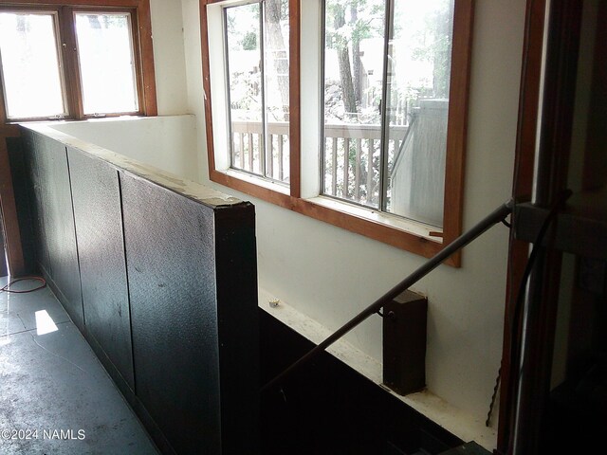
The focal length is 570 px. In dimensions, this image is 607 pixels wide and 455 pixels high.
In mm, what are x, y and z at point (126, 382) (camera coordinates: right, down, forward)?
(-680, 596, 2186)

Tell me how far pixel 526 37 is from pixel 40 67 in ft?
12.6

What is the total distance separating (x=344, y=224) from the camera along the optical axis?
3135 millimetres

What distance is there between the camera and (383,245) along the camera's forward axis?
2.87 meters

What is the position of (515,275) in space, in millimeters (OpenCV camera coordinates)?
(749, 169, 2008)

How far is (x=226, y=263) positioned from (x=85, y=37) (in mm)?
3814

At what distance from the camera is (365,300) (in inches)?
121

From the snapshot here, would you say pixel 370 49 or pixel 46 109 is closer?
pixel 370 49

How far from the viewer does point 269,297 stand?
402 centimetres

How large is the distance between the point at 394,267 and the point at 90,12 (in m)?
3.21

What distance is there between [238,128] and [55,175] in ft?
6.05

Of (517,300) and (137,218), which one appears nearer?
(517,300)

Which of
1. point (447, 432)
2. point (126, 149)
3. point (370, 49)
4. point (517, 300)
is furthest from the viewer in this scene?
point (126, 149)

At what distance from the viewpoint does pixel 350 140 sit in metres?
3.28

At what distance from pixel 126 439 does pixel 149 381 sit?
0.80 ft

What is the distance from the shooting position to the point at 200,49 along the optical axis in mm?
4570

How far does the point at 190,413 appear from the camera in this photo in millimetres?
1603

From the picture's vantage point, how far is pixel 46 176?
3.19 metres

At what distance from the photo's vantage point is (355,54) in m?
3.11

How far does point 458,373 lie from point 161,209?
1.62 m

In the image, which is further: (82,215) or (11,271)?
(11,271)

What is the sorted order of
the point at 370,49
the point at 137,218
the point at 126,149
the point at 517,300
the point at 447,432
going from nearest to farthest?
the point at 517,300
the point at 137,218
the point at 447,432
the point at 370,49
the point at 126,149

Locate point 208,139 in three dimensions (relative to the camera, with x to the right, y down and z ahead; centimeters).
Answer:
(-79, -73, 471)
